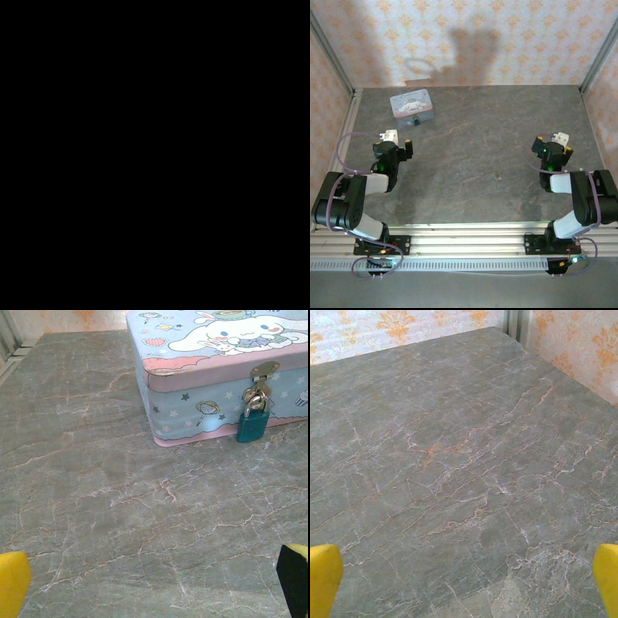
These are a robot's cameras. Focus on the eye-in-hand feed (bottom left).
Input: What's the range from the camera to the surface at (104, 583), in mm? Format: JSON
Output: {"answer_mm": 159}
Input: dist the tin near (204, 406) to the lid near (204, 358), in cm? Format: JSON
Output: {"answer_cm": 4}
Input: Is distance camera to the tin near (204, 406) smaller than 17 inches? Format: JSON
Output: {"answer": true}
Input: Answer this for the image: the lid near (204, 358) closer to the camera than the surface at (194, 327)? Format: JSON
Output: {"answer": true}
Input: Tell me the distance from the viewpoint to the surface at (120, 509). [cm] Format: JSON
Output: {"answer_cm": 19}
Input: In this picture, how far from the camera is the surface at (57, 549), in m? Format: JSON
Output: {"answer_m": 0.18}
